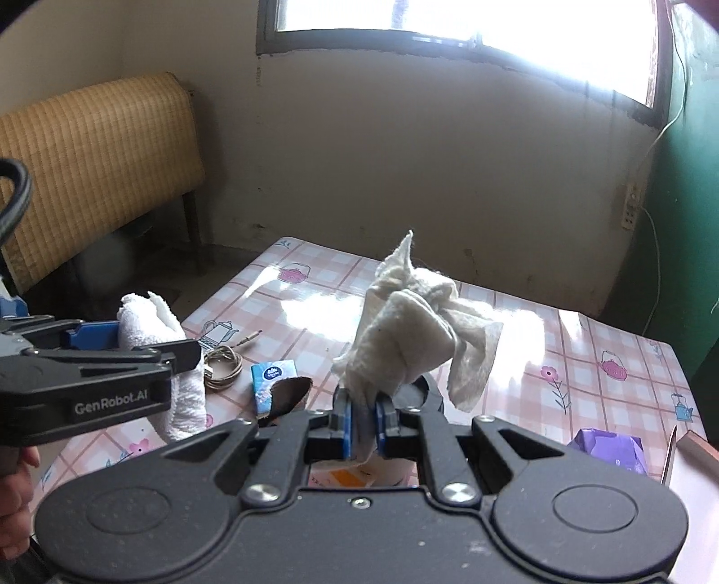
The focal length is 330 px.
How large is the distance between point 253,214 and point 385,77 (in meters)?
0.700

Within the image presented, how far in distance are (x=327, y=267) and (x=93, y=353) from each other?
19.59 inches

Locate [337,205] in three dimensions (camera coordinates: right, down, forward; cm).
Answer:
(-8.4, -39.1, 111.3)

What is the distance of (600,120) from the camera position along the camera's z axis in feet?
2.333

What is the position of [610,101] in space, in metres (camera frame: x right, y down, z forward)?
(0.784, -0.684, 0.660)

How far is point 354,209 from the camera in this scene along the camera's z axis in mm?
1109

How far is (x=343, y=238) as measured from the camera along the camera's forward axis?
3.879 ft

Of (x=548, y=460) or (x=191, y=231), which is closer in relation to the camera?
(x=548, y=460)

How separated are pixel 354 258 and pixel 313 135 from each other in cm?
62.3

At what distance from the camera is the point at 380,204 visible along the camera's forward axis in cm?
107.9

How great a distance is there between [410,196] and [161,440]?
38.90 inches

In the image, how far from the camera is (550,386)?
0.404m

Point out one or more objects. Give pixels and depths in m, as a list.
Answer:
- crumpled rag (413,332): 0.123 m
- tabletop (517,324): 0.502 m

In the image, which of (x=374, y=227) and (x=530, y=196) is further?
(x=374, y=227)

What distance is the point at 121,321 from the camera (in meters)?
0.169

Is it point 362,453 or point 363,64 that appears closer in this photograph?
point 362,453

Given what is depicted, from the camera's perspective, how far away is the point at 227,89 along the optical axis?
2.975 feet

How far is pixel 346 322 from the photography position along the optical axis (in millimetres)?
481
